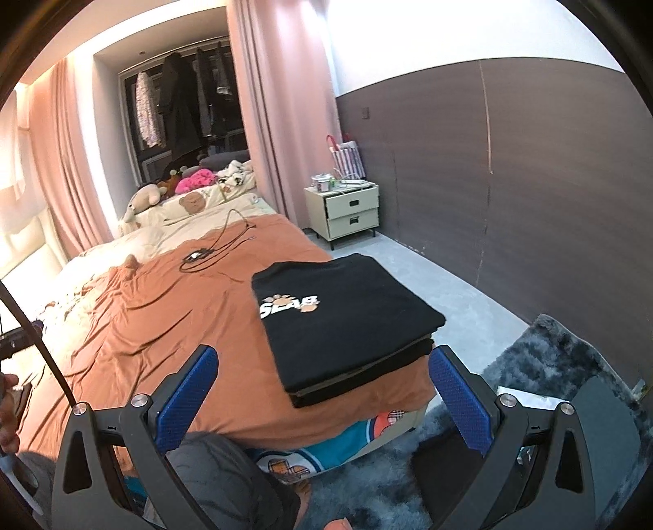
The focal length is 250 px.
distance camera to pixel (185, 405)	75 millimeters.
pixel (173, 380) camera range	77 millimeters.
pixel (182, 429) camera depth	69 millimeters.
farther object (pixel (406, 388) | pixel (470, 398))	Pixel (406, 388).
measured depth of pixel (137, 426)	52 millimeters.
